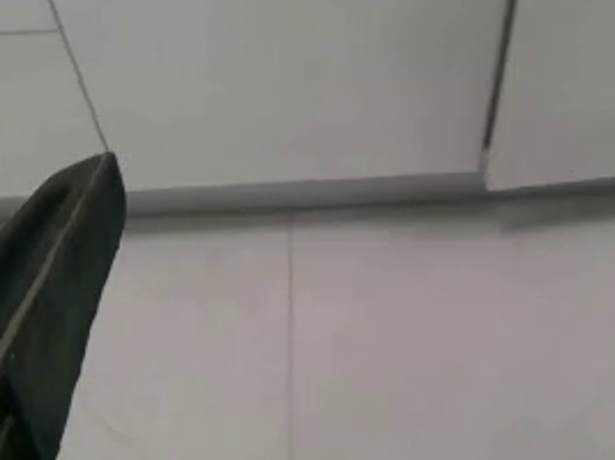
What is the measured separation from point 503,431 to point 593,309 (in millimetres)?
172

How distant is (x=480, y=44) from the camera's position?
1.925ft

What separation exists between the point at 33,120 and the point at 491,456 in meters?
0.497

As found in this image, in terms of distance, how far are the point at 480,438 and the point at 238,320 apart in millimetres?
265

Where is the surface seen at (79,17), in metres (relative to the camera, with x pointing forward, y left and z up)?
(0.560, 0.170, 0.160)

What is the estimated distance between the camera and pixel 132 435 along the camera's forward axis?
69.9 cm

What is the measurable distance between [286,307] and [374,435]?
0.164 m

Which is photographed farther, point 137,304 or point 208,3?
point 137,304

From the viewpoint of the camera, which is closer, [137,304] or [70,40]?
[70,40]

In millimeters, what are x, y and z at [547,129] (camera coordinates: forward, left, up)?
(662, -217, 92)

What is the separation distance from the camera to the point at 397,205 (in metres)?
0.842

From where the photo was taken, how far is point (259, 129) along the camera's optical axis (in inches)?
25.58

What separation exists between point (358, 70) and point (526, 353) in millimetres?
334

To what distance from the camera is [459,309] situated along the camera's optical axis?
76.5 cm

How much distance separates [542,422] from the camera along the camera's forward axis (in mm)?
689

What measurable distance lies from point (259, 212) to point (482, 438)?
33.8 centimetres

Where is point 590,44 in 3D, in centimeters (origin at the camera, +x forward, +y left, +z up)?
(59.0, -23.1, 15.2)

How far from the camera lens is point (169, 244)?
2.712ft

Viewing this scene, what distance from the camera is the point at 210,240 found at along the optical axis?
829mm

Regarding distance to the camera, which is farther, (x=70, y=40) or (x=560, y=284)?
(x=560, y=284)

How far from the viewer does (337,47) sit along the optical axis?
0.585 m
